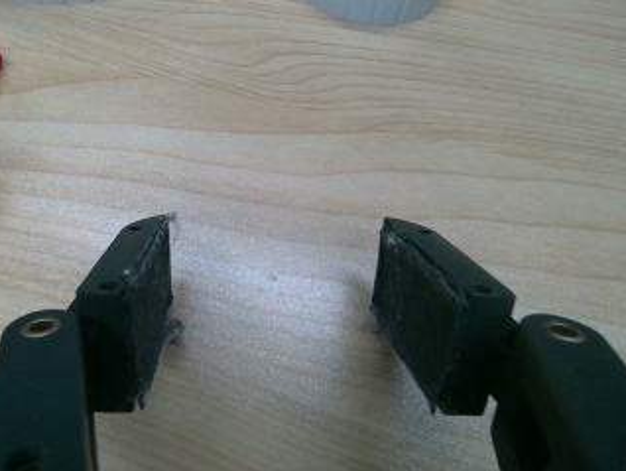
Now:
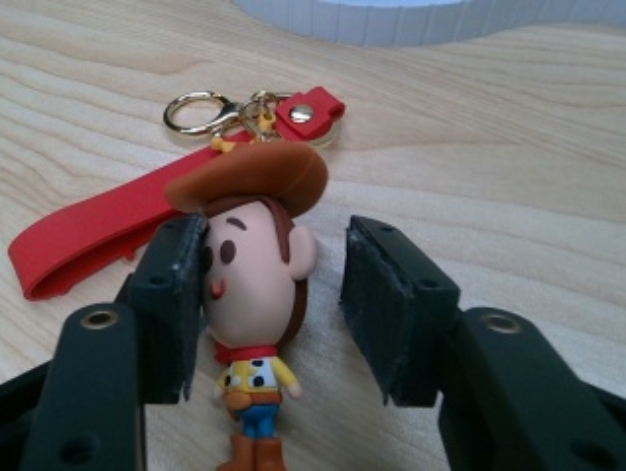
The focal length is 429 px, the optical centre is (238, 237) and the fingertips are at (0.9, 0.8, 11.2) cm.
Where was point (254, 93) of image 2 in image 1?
out of view
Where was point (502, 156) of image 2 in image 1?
[135, 88]
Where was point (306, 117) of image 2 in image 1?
out of view
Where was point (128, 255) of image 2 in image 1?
out of view
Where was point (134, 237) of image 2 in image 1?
out of view
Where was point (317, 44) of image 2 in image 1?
out of view
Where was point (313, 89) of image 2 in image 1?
out of view
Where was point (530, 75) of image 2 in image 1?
[176, 22]
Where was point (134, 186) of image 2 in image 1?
out of view
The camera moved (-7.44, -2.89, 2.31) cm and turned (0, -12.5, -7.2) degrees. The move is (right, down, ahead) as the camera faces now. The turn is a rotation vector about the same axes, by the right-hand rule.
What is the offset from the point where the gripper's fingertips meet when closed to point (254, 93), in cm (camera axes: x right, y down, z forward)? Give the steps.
Match in image 1: out of view, so can't triangulate
Estimated depth ≈ 14.1 cm
Right of the camera = (x − centre x) × depth / focal length = (254 − 238) × 14.1 / 429 = 0.5 cm
Down from the camera = (y − centre y) × depth / focal length = (93 − 237) × 14.1 / 429 = -4.7 cm
From the fingertips = (right, down, depth) − fingertips = (0.5, -4.7, 14.1) − (0.9, 0.8, 11.2) = (-0.4, -5.5, 2.9) cm
If I closed now, would that point be between the fingertips? no
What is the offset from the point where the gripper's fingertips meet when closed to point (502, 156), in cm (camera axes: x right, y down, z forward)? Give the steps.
Match in image 1: (135, 88)
Lens distortion: small
With the camera's turn undone = (135, 88) rotated by (0, 12.5, 7.2) degrees = (249, 86)
Shift in x = 249 − 502 = -253 px
Pixels from centre = 249 − 238 = 11 px
Depth = (focal length × move right − pixels from centre × move ahead) / shift = (429 × (-7.44) − 11 × 2.31) / (-253) = (-3191.76 − 25.41) / (-253) = -3217.17 / (-253) = 12.7 cm
Right of the camera = (x − centre x) × depth / focal length = (502 − 238) × 12.7 / 429 = 7.8 cm
Down from the camera = (y − centre y) × depth / focal length = (156 − 237) × 12.7 / 429 = -2.4 cm
From the fingertips = (right, down, depth) − fingertips = (7.8, -2.4, 12.7) − (0.9, 0.8, 11.2) = (6.9, -3.2, 1.5) cm
If I closed now, would that point be between the fingertips? no
